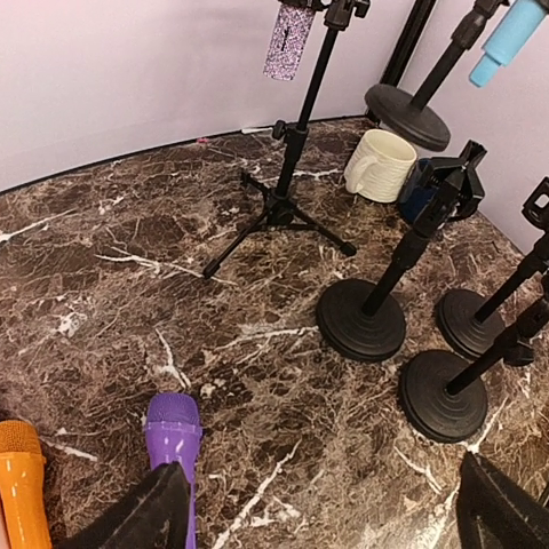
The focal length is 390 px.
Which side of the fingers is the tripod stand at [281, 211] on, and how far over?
43 mm left
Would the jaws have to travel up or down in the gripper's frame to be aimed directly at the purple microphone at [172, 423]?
down
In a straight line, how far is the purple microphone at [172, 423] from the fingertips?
~221 mm
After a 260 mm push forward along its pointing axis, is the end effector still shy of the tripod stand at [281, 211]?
yes
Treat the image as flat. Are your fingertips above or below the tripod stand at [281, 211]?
below
